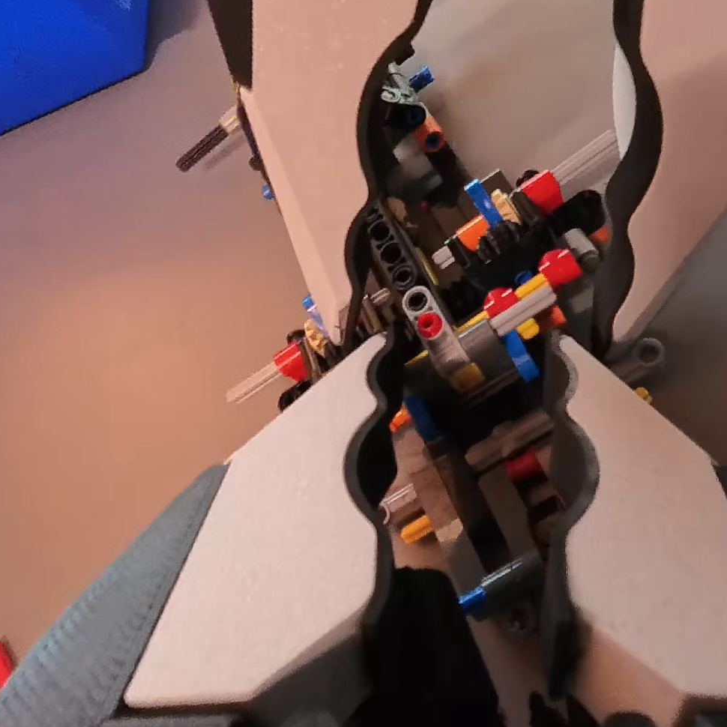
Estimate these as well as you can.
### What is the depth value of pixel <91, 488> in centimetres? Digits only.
22

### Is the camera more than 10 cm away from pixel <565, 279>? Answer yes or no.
Yes

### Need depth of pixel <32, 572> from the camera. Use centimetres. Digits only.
22

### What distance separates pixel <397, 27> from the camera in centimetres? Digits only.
10

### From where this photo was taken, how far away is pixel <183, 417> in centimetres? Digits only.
21

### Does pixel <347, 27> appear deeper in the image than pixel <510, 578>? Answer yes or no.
No

